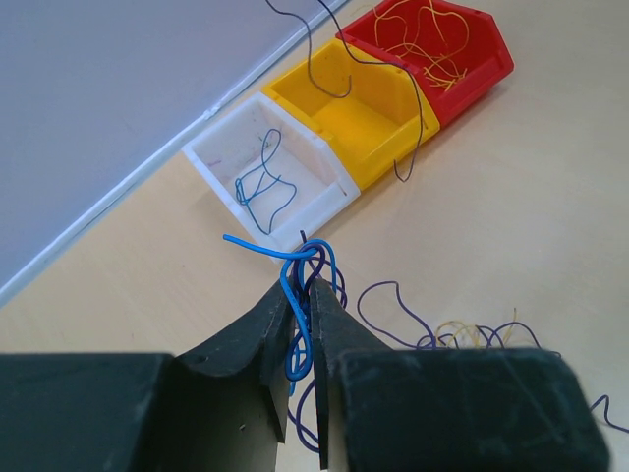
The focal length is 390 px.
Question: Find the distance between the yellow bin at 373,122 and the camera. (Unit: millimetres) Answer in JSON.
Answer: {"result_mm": 494}

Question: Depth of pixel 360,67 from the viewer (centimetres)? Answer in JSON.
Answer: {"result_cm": 46.4}

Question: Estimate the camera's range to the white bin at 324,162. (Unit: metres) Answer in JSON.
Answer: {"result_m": 0.414}

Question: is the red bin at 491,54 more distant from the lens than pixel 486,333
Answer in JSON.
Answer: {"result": true}

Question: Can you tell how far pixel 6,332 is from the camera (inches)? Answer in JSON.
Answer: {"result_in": 19.1}

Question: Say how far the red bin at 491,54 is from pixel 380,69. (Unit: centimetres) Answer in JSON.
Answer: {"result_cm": 13.7}

